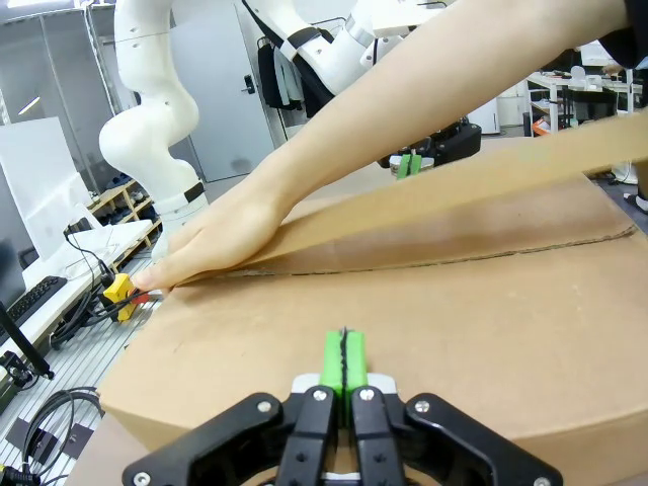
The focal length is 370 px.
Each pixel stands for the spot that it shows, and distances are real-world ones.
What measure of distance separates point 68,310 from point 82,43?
10.151ft

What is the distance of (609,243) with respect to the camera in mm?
182

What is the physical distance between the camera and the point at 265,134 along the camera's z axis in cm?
374.9

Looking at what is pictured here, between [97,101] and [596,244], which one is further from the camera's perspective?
[97,101]

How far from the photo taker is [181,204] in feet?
2.255

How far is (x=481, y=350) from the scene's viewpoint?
0.151m

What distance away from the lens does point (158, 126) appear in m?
0.599

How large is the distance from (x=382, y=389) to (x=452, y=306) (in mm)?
80

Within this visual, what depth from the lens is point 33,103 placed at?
2.004 metres

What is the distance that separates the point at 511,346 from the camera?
0.485 ft

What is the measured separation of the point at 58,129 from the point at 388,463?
4.707ft

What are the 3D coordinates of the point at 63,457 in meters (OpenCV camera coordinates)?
(-0.417, 0.327, 0.401)

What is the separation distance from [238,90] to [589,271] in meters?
3.896

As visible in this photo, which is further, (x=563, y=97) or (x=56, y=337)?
(x=563, y=97)

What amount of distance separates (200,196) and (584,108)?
259.8 centimetres

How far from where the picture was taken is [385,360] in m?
0.161

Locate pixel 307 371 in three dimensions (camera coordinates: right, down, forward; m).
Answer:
(-0.008, 0.057, 0.168)

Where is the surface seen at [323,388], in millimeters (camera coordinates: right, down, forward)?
(0, 46, 117)

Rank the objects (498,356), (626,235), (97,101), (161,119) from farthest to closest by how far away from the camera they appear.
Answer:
(97,101)
(161,119)
(626,235)
(498,356)

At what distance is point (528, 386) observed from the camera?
0.417 feet

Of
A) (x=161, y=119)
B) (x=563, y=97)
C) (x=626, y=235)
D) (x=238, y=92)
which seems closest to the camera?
(x=626, y=235)

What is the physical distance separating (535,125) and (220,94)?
3115 mm

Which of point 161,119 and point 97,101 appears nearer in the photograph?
point 161,119
